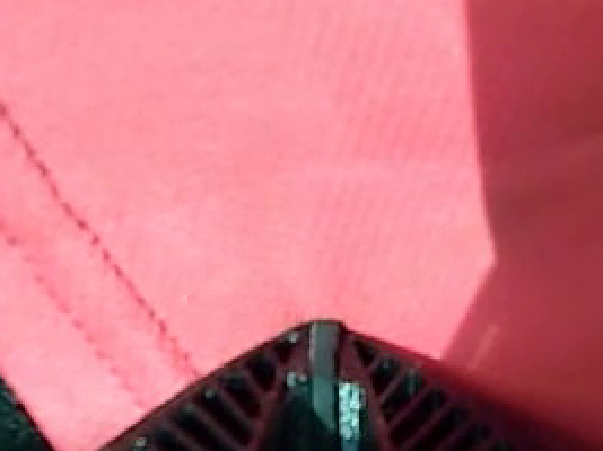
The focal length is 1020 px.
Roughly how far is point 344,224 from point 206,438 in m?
0.031

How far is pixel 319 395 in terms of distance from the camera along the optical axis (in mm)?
119

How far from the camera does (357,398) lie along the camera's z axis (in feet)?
0.376

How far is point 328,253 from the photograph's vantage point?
125 mm

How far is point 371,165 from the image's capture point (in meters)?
0.122

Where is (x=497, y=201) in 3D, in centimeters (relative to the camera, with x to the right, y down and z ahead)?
(2.4, -0.3, 12.4)

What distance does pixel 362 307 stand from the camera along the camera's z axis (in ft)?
0.417

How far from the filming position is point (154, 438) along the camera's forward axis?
106 mm

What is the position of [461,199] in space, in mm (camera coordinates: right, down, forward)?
(20, -3, 124)

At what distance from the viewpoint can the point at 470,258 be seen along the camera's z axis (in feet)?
0.412

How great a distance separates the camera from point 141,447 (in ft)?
0.341

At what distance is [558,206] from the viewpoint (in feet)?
0.405

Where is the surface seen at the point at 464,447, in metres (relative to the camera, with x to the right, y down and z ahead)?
(0.017, 0.023, 0.105)
